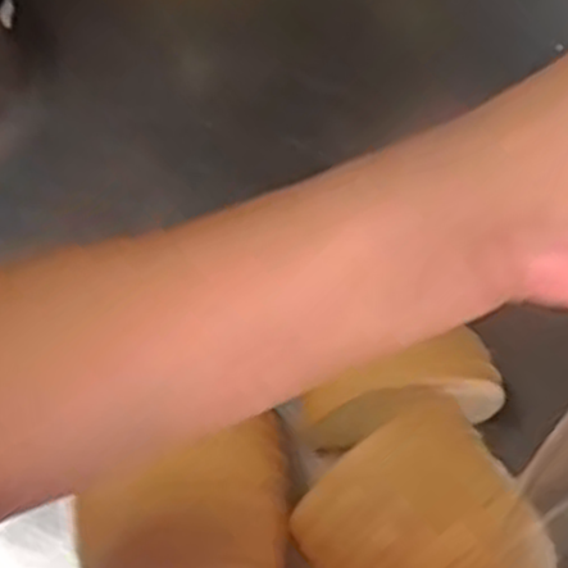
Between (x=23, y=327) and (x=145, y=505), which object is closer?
(x=23, y=327)

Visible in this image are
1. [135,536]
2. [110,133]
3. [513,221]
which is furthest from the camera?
[110,133]

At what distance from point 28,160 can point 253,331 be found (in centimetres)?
57.0

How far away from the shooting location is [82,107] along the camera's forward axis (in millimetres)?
842

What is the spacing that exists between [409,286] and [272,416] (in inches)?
11.73

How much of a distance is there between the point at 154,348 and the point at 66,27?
0.571 meters

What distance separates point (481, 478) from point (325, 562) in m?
0.094

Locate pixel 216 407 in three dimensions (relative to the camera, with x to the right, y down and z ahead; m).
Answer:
(-0.021, 0.038, 0.304)

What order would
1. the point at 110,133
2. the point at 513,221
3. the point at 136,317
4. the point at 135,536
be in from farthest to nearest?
the point at 110,133 → the point at 135,536 → the point at 136,317 → the point at 513,221

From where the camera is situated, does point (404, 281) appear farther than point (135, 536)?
No

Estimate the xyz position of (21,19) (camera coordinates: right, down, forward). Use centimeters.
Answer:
(-19.2, -19.2, 72.9)

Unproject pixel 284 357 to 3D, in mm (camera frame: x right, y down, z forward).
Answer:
(0, 22, 296)

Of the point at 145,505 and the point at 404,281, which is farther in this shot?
the point at 145,505

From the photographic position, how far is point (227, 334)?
0.960 ft

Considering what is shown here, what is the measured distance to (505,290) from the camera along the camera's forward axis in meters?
0.268

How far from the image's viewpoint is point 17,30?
724 millimetres

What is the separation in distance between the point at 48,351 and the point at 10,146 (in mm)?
531

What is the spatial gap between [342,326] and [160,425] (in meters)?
0.066

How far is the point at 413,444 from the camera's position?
503 millimetres

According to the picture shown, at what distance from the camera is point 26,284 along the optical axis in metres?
0.311

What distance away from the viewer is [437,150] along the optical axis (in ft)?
0.844

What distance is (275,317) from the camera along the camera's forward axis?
0.948 feet

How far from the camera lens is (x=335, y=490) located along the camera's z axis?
1.676ft
